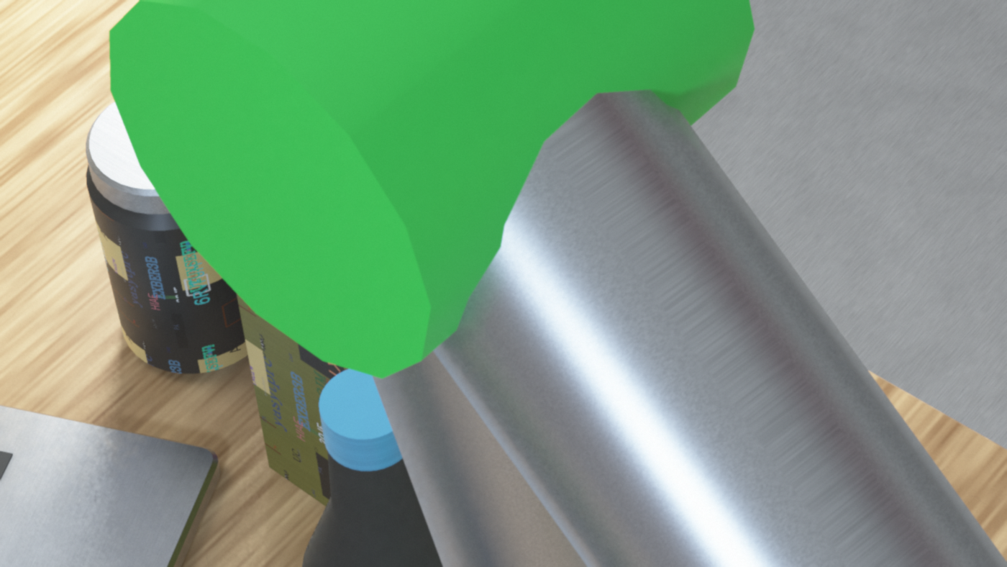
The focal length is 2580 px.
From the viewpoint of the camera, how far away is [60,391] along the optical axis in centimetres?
113.4

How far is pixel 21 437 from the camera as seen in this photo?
110.3cm

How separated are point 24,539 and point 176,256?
133mm

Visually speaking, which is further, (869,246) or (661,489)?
(869,246)

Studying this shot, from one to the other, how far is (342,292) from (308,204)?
24 mm

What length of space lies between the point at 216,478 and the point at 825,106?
1298 millimetres

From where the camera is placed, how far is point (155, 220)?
105.7 centimetres

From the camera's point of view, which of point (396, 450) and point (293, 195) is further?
point (396, 450)

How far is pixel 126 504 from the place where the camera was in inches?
42.45

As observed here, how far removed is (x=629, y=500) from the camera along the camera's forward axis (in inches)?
21.34

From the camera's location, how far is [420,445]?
615 mm

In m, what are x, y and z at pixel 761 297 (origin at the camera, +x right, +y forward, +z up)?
(0.055, 0.547, -0.003)

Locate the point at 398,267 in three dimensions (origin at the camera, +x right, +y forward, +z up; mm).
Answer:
(-22, 530, 3)

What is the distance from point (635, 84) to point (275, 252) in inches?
3.44

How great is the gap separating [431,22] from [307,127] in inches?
1.31

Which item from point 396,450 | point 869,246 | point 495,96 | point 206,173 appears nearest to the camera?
point 495,96

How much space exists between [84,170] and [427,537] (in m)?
0.41

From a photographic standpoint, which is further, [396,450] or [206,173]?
[396,450]

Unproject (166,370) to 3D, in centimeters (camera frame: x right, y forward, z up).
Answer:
(-14.8, 113.1, -3.8)

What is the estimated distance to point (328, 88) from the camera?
0.51 metres

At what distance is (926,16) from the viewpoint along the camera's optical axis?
2.37 metres

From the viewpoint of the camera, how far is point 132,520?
1.07 metres

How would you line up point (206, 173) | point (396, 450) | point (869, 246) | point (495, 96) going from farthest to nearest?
point (869, 246)
point (396, 450)
point (206, 173)
point (495, 96)
